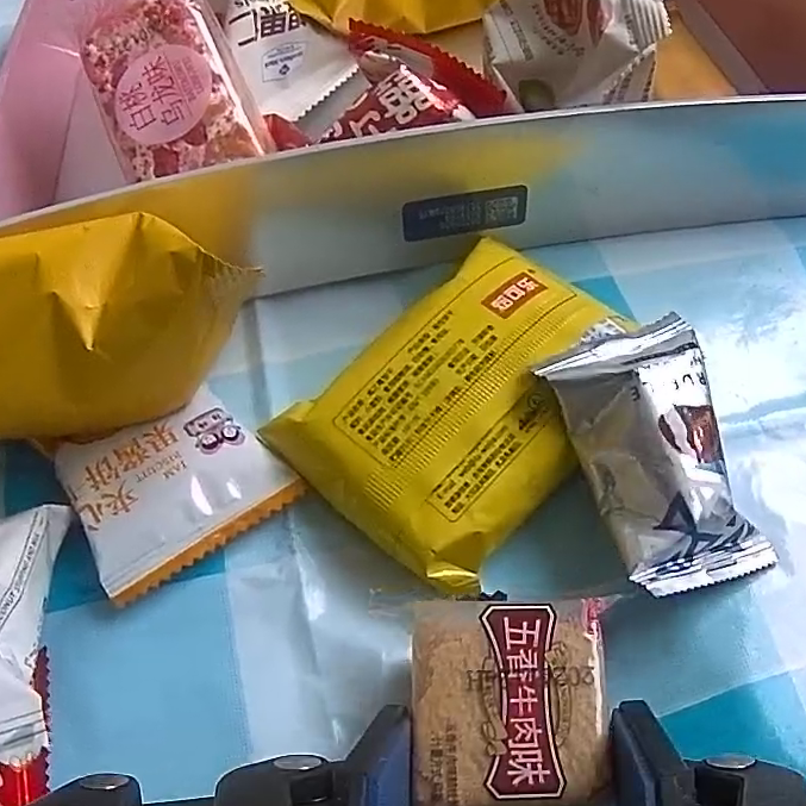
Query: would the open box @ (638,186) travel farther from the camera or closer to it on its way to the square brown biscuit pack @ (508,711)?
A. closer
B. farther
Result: A. closer
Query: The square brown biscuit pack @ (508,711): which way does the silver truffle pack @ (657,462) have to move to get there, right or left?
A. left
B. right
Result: A. left
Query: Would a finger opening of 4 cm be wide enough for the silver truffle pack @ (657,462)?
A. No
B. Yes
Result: B. Yes
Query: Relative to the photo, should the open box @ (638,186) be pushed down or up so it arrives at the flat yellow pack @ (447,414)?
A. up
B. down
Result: B. down
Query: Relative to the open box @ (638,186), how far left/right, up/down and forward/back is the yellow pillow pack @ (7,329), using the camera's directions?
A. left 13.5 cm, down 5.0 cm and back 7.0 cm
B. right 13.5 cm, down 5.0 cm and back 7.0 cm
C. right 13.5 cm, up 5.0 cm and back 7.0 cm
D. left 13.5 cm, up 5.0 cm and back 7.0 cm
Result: A. left 13.5 cm, down 5.0 cm and back 7.0 cm
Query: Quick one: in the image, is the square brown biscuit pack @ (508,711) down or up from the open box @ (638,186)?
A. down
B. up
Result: A. down
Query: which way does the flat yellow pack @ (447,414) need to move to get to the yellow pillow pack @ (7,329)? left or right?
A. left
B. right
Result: A. left
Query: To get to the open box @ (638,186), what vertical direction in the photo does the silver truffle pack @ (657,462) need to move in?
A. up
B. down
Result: A. up
